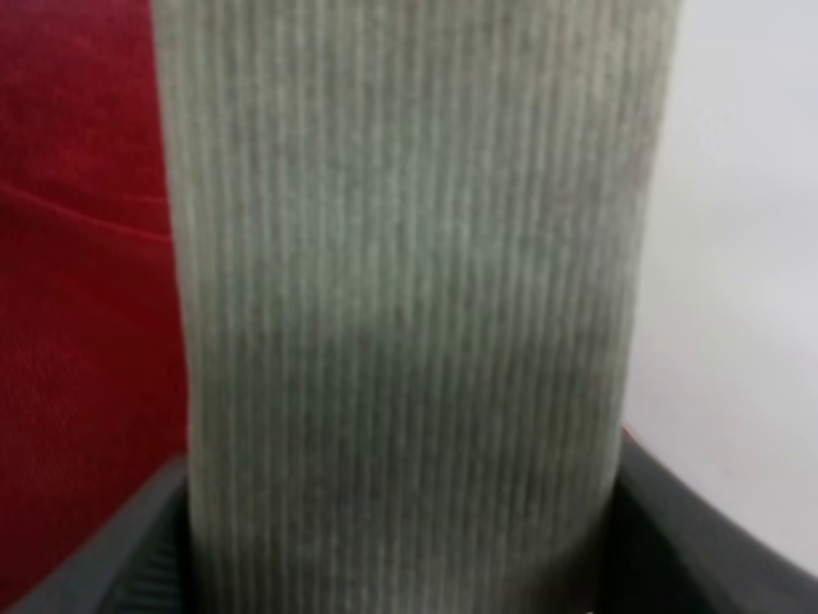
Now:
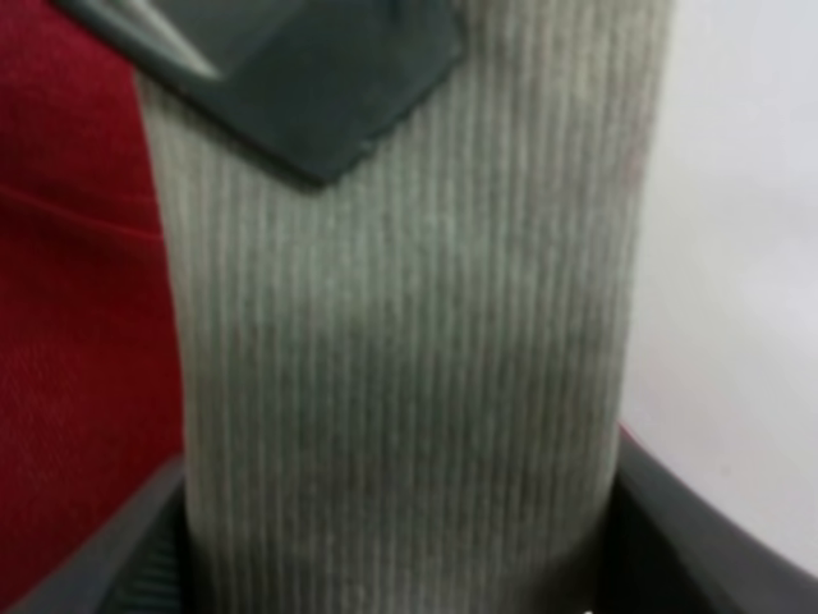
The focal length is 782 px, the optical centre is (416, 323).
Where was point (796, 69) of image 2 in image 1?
[792, 61]
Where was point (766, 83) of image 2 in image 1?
[762, 75]
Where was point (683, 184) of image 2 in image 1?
[678, 177]
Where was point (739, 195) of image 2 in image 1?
[734, 187]
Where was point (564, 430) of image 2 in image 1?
[574, 433]
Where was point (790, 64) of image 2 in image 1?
[786, 56]
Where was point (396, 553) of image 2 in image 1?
[404, 557]
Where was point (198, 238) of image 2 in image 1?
[204, 240]
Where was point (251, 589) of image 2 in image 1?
[257, 593]
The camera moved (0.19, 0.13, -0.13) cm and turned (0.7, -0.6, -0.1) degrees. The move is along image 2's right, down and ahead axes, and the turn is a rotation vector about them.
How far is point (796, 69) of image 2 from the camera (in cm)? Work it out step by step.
Same point in image 1: (792, 61)
Lens distortion: small
Corrected for the turn = (792, 61) rotated by (-0.7, 0.6, 0.1) degrees = (801, 71)
Disparity in x = 801 − 796 = 5 px, too small to triangulate
Estimated depth ≈ 41.7 cm
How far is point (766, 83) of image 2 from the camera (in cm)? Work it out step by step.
Same point in image 1: (762, 75)
Lens distortion: small
Corrected for the turn = (762, 75) rotated by (-0.7, 0.6, 0.1) degrees = (771, 85)
Disparity in x = 771 − 766 = 5 px, too small to triangulate
Estimated depth ≈ 41.9 cm
